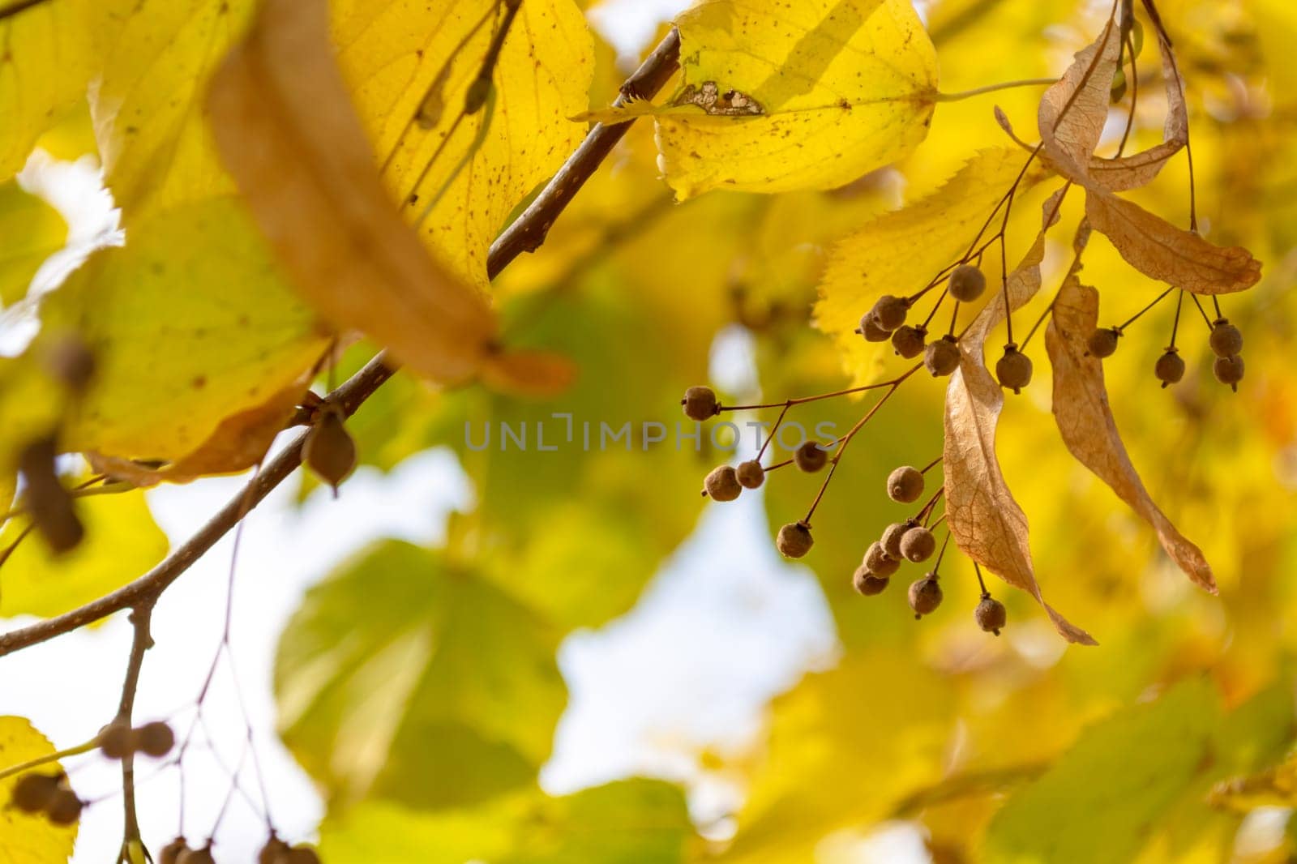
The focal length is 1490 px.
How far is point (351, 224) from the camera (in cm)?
18.2
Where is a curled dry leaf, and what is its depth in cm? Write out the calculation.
Pixel: (978, 461)
Edge pixels: (1052, 196), (1067, 639)
Size in the image = sqrt((1067 - 1052)**2 + (639 - 196)**2) = 443 px
Real size ~ 7.5 cm
Depth = focal length * real size / size in the image = 1490 * 7.5 / 443 = 25.2 cm
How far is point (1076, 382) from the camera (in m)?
0.26
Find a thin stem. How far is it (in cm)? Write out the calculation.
Pixel: (125, 719)
Edge pixels: (125, 859), (143, 600)
Size in the image = sqrt((143 - 125)**2 + (859 - 600)**2) = 260 px
Real size ~ 4.7 cm
Depth = focal length * real size / size in the image = 1490 * 4.7 / 260 = 26.9 cm
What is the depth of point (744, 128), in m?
0.27
